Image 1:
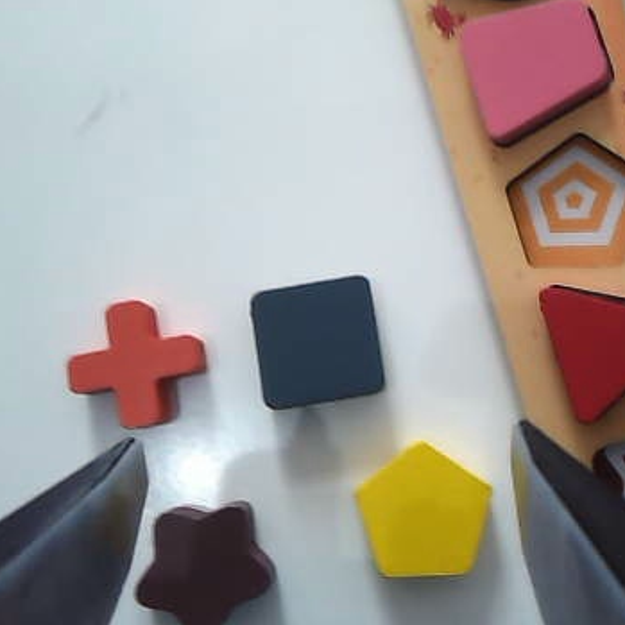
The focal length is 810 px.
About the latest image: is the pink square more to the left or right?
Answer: right
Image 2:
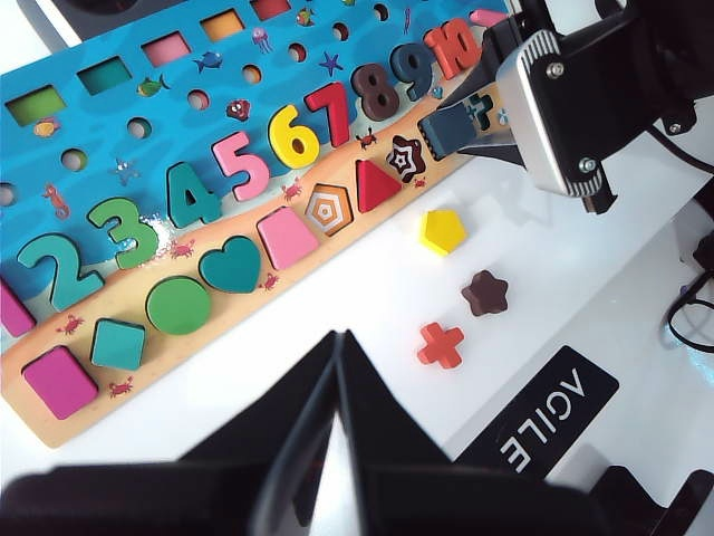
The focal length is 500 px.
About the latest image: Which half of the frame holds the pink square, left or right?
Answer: left
